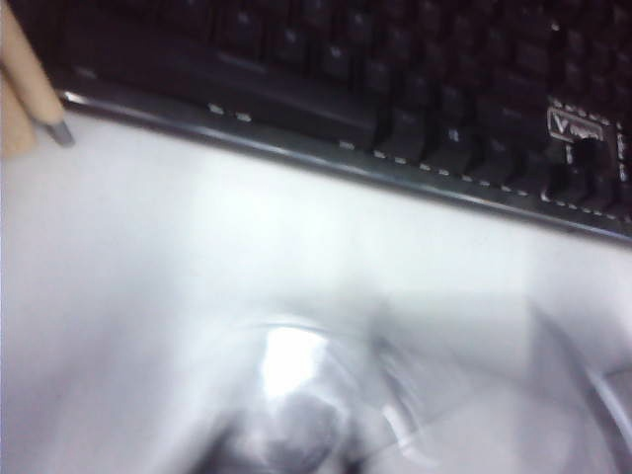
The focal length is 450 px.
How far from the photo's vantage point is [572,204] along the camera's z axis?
232 millimetres

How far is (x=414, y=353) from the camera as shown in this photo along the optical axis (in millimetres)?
207

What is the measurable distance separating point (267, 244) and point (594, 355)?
203 millimetres

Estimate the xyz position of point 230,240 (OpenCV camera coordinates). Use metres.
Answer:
(-0.038, 0.001, 0.184)

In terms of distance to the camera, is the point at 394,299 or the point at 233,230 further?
the point at 394,299

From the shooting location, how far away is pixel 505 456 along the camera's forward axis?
21.3 cm

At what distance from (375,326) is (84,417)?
0.117 metres

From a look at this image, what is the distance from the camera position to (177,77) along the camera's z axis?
0.522 feet

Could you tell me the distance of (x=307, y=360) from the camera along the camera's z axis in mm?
184

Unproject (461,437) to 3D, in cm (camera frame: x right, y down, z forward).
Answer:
(6.3, 9.1, 20.6)

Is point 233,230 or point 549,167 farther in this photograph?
point 549,167

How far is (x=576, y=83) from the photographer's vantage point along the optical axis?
0.241 m

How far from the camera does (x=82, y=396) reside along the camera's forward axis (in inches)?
5.84

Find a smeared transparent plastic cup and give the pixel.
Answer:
(297, 395)

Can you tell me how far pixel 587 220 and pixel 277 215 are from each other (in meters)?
0.165

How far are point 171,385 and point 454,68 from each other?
0.587 feet

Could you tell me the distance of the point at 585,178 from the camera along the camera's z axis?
0.741ft

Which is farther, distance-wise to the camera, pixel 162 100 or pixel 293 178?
pixel 293 178
